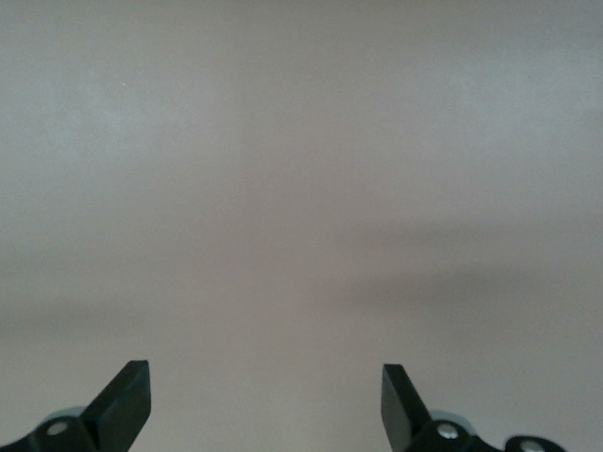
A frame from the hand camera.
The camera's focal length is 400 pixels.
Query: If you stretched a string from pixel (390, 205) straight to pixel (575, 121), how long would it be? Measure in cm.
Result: 27.9 cm
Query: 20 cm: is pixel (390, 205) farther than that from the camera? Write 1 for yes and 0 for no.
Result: 1
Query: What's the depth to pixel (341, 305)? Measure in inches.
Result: 22.7 in
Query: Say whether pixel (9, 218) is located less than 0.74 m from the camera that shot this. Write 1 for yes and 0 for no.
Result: 1
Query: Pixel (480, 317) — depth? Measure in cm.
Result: 59.2 cm
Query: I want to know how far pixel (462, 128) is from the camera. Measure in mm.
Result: 538 mm
